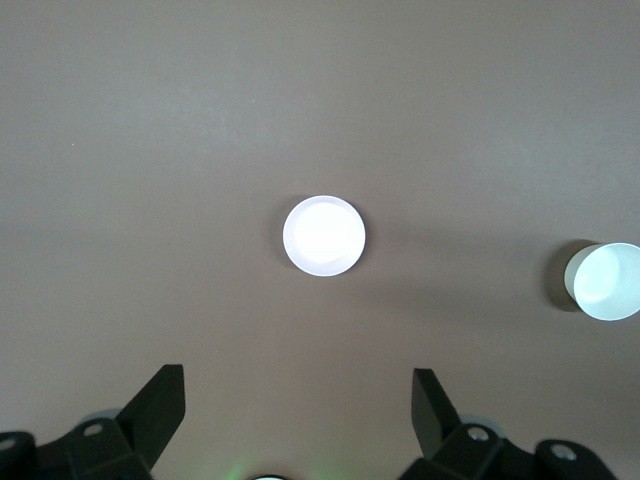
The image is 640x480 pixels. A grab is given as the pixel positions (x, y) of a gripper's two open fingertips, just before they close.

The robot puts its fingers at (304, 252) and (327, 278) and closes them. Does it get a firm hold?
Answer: No

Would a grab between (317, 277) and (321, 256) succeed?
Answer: Yes

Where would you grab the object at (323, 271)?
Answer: [[323, 250], [324, 282]]

